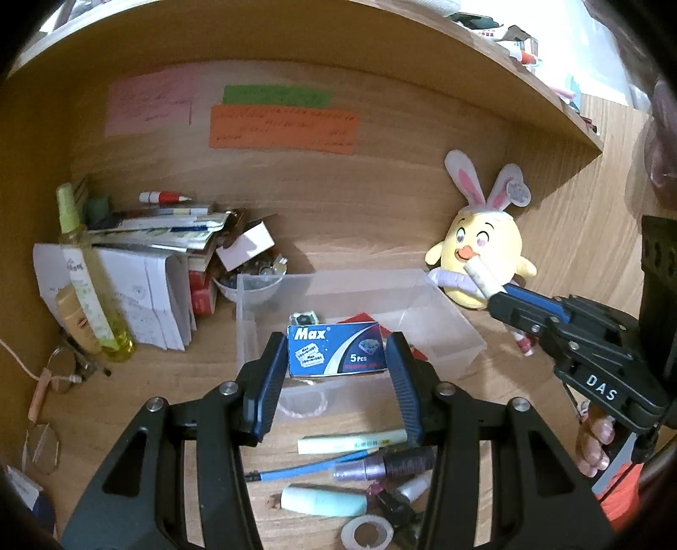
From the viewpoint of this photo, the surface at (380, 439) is 21 cm away.
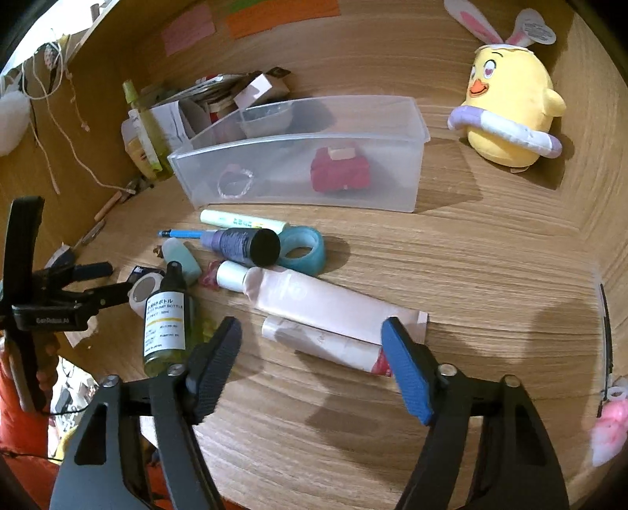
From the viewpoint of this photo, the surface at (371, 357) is 12 cm away.
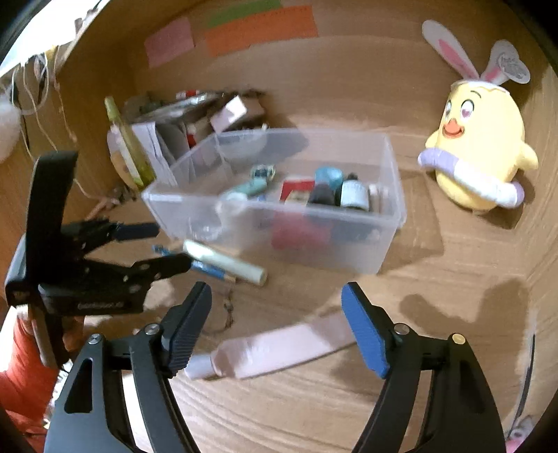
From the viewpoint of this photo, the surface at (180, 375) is 14 cm away.
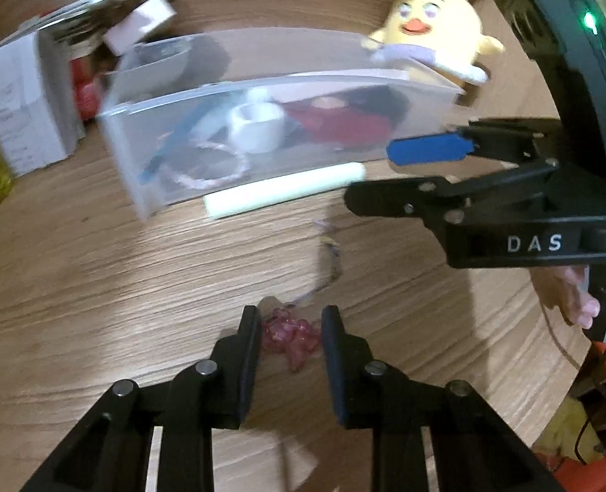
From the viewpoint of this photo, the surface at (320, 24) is 32 cm away.
